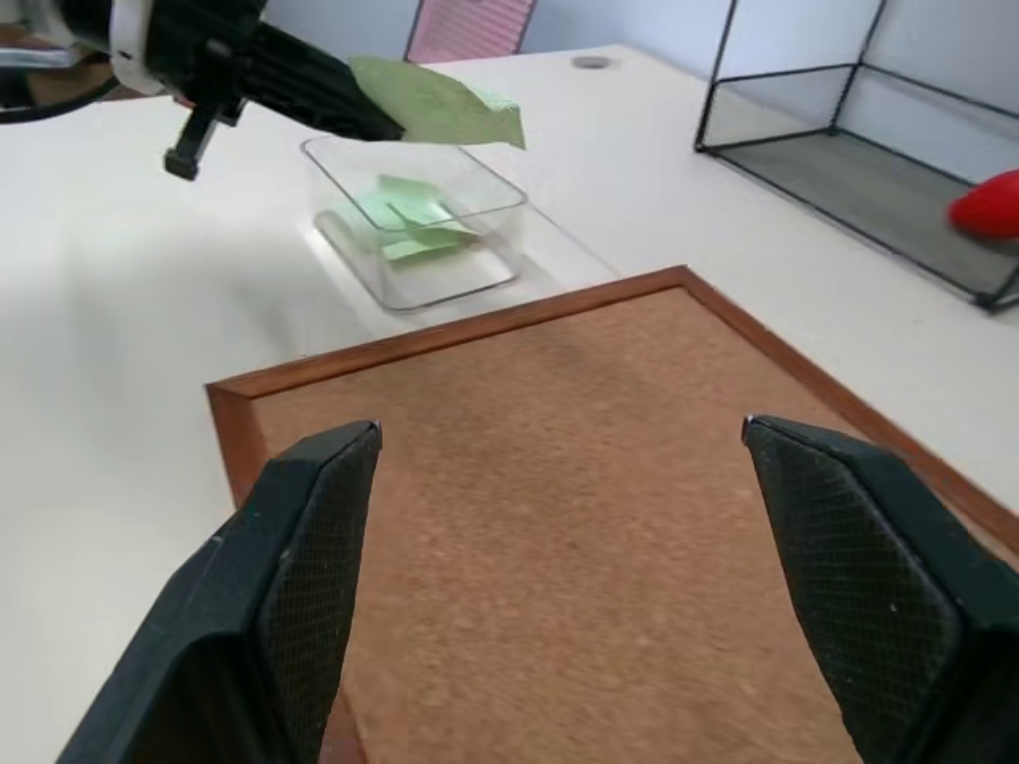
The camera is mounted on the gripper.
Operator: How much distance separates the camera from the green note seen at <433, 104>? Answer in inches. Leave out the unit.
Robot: 11.1
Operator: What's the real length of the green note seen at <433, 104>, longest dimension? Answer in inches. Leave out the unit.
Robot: 3.2
